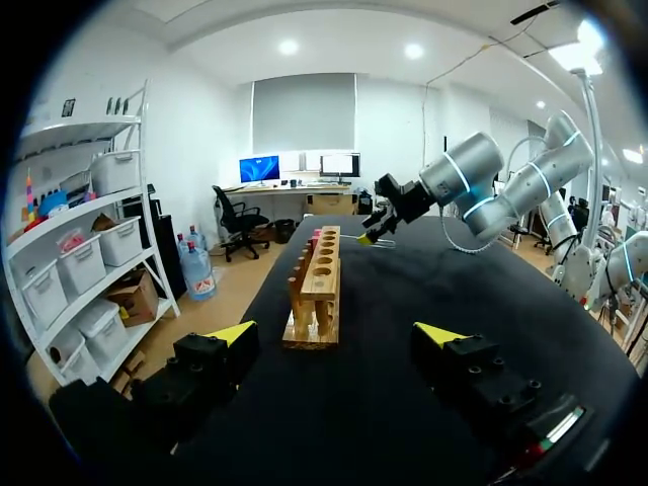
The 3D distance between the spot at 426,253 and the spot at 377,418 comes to 0.44 m.
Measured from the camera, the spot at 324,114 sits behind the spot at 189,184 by 0.51 m.
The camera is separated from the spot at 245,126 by 2.62 m.
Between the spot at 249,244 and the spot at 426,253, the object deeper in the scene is the spot at 249,244.
